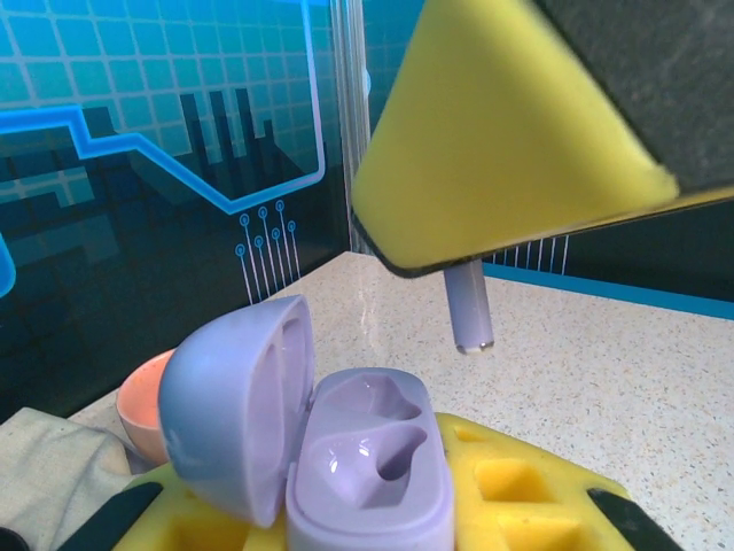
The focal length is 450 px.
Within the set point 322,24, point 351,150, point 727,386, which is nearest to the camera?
point 727,386

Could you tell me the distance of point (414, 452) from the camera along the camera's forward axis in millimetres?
61

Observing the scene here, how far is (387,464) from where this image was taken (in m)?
0.062

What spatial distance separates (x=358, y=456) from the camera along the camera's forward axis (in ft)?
0.199

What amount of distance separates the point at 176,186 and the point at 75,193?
114mm

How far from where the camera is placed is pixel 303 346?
8.3 centimetres

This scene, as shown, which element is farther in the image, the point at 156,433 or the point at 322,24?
the point at 322,24

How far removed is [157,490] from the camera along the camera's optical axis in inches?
2.43

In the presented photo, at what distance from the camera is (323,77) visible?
72.0 centimetres

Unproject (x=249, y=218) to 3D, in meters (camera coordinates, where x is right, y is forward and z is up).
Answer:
(-0.168, 0.638, 0.080)

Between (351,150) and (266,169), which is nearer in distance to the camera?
(266,169)

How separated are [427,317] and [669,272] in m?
0.348

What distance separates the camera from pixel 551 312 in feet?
1.913

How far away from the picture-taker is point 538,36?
0.145 ft

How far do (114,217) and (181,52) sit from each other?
206mm

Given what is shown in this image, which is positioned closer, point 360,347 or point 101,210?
point 101,210

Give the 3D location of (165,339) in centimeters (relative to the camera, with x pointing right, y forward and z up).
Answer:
(-25.0, 55.3, -8.0)

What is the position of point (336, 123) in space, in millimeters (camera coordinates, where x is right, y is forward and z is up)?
(-52, 767, 260)

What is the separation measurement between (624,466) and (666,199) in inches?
15.61

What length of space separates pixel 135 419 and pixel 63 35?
356 mm

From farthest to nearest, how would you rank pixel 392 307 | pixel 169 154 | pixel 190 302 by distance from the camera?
1. pixel 392 307
2. pixel 190 302
3. pixel 169 154

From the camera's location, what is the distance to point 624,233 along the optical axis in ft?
2.066

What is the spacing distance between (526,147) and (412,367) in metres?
0.464
